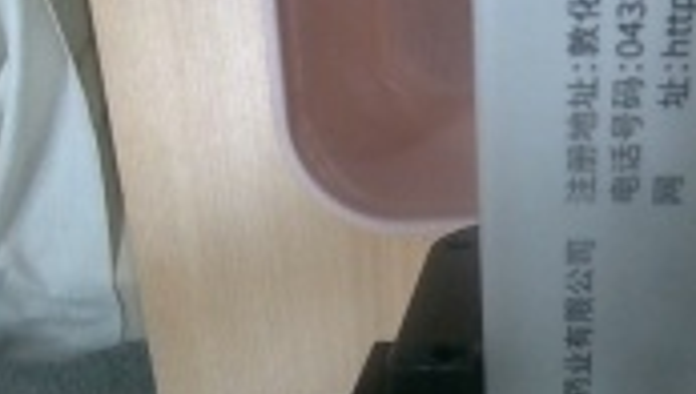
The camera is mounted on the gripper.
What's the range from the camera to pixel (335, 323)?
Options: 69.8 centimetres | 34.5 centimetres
34.5 centimetres
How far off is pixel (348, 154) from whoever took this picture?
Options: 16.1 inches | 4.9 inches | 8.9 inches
8.9 inches
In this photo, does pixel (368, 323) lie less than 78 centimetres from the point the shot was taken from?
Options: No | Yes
Yes
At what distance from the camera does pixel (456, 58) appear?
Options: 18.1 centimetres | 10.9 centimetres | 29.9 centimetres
29.9 centimetres
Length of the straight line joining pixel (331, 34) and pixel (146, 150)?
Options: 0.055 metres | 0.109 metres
0.109 metres
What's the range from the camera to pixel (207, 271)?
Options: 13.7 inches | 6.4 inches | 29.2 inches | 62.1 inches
13.7 inches
